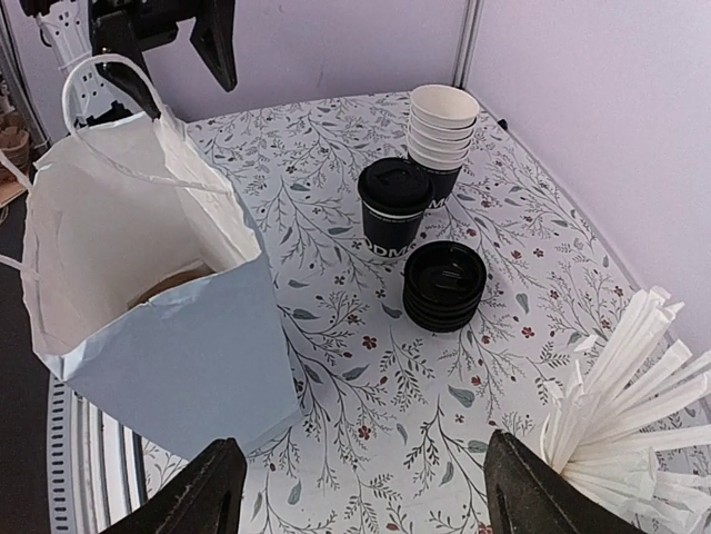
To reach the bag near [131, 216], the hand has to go left.
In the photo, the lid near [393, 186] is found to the right of the gripper.
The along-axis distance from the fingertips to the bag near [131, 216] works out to 22.6 centimeters.
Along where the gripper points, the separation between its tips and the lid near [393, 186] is 34.4 centimeters.
